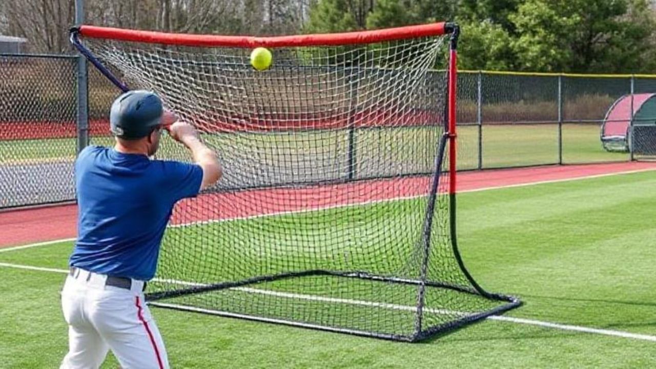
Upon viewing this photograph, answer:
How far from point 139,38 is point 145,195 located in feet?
14.1

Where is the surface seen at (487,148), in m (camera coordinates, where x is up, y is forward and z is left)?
(0.94, 26.61, -4.23)

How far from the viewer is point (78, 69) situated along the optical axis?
596 inches

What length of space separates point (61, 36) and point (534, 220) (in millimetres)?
27670

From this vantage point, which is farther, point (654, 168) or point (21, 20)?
point (21, 20)

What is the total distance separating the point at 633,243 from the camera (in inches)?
448

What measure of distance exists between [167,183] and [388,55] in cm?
508

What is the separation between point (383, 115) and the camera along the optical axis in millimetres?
12023

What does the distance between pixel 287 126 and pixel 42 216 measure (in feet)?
17.1

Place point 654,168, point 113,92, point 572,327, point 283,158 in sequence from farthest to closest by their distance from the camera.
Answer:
point 654,168
point 113,92
point 283,158
point 572,327

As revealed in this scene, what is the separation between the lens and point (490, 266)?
10.0 metres

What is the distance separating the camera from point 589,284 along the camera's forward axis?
902 centimetres

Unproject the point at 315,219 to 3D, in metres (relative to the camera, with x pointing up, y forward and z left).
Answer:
(-0.44, 12.73, 0.16)

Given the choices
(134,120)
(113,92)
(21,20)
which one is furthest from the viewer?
(21,20)

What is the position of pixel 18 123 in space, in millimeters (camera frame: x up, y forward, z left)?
(1059, 17516, 5392)

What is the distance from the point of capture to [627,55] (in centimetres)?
4806

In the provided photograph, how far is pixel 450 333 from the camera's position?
24.0ft

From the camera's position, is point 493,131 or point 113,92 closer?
point 113,92

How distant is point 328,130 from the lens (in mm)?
11953

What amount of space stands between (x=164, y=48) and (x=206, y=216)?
2.33 meters

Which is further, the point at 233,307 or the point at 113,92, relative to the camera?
the point at 113,92

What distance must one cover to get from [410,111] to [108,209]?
674cm

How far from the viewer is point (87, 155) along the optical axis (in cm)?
462
